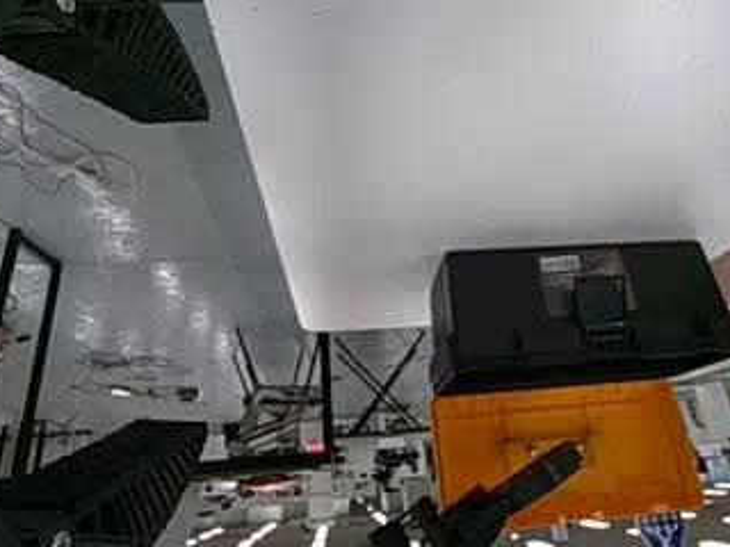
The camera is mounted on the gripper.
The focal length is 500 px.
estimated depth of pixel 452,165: 0.43 meters
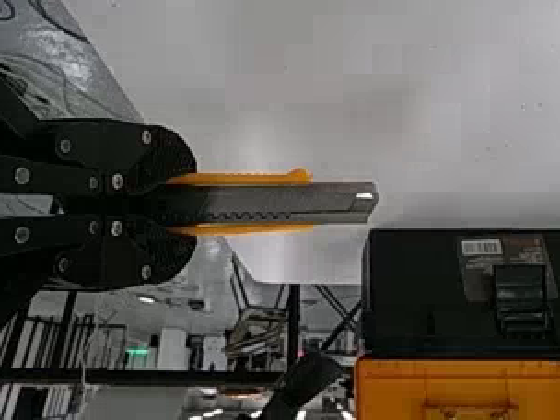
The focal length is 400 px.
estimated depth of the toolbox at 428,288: 0.45 meters
